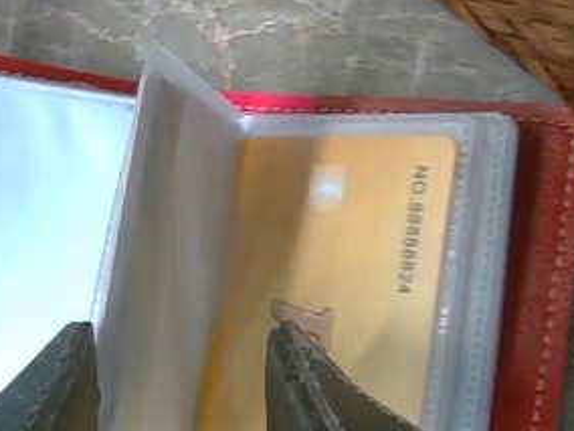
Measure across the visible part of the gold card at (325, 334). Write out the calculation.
True size ~ 4.5 cm
Opposite edges: (218, 317), (432, 352)
Size in the image = sqrt((432 - 218)**2 + (352 - 317)**2) = 217 px
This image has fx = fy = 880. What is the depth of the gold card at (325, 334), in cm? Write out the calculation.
Depth = focal length * true size / size in the image = 880 * 4.5 / 217 = 18.2 cm
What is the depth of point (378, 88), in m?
0.191
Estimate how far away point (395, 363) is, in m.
0.170
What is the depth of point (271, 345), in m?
0.137
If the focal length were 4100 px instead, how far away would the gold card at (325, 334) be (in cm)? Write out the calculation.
Depth = focal length * true size / size in the image = 4100 * 4.5 / 217 = 85.0 cm
